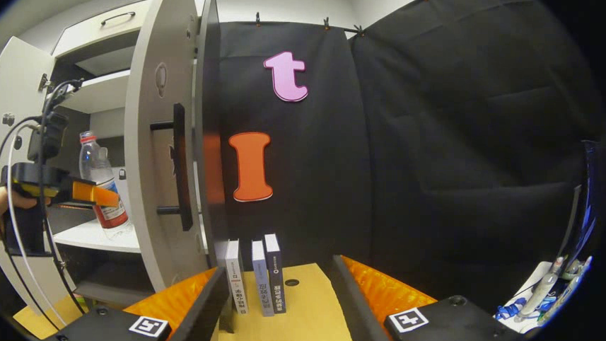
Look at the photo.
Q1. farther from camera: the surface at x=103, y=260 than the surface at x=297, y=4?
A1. no

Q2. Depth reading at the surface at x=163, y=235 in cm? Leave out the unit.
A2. 20.8

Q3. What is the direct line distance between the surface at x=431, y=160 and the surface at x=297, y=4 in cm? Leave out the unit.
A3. 145.9

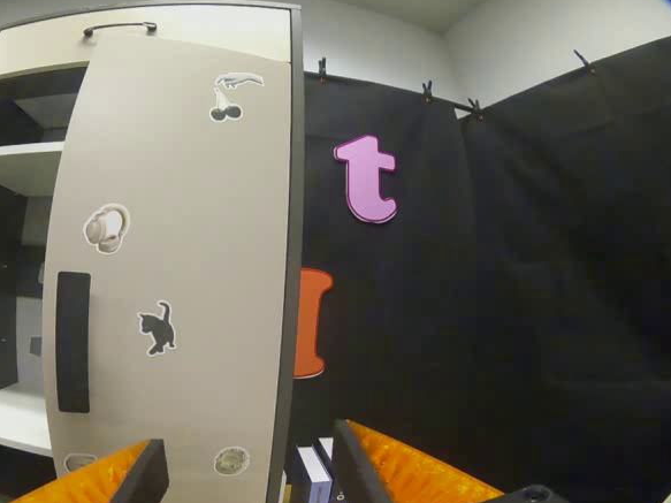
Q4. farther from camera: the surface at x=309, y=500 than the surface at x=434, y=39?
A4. no

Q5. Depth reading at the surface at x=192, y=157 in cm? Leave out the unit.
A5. 40.8

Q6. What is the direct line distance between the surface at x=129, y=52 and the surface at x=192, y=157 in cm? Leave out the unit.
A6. 23.1

